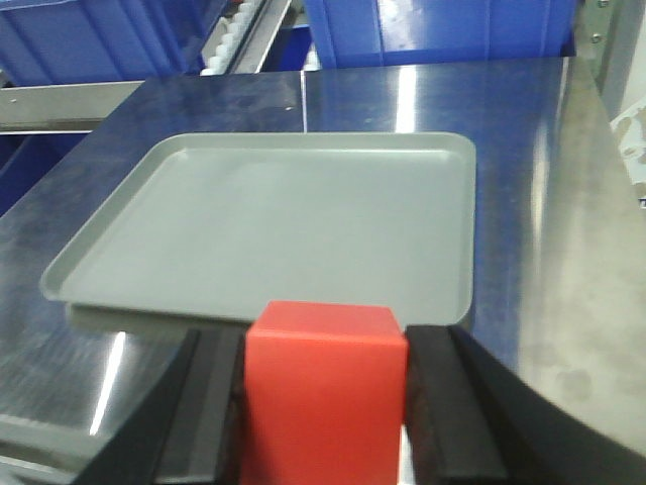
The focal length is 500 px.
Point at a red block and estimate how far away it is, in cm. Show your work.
Pixel: (326, 364)
Edges: (247, 392), (403, 398)
Size in pixels = √((403 - 247)² + (398 - 392)²) = 156 px
Actual size ≈ 3.1 cm
Distance = focal length · actual size / size in pixels = 500 · 3.1 / 156 = 9.9 cm
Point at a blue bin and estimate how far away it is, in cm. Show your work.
Pixel: (357, 32)
Edges: (312, 33), (569, 33)
Size in pixels = 569 - 312 = 257 px
Actual size ≈ 30.4 cm
Distance = focal length · actual size / size in pixels = 500 · 30.4 / 257 = 59.1 cm
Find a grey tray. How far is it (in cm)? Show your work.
Pixel: (225, 224)
Edges: (87, 220), (473, 230)
Size in pixels = √((473 - 87)² + (230 - 220)²) = 386 px
Actual size ≈ 34.5 cm
Distance = focal length · actual size / size in pixels = 500 · 34.5 / 386 = 44.7 cm
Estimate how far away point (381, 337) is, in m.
0.10
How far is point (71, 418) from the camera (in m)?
0.34
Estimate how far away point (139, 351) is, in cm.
36.9
